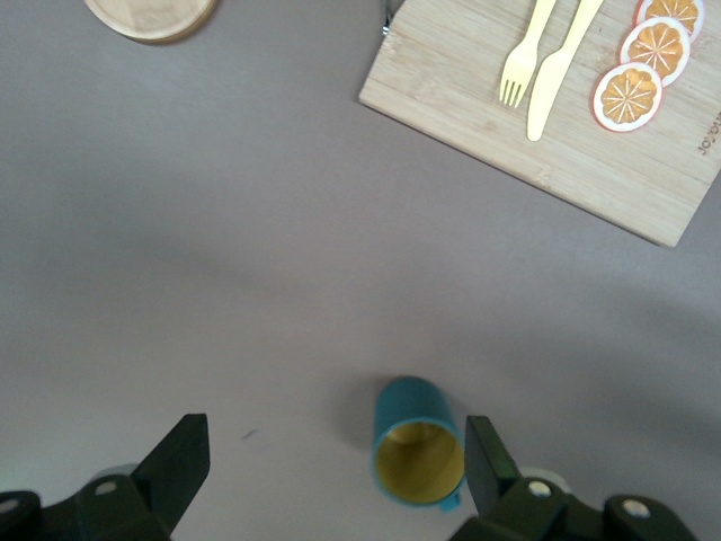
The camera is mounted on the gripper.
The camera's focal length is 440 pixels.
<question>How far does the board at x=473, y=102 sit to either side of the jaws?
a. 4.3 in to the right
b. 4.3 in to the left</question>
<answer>a. 4.3 in to the right</answer>
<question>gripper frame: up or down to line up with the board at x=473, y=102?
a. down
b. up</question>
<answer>b. up</answer>
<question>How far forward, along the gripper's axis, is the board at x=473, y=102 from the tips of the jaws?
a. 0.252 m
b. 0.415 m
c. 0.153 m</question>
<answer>a. 0.252 m</answer>
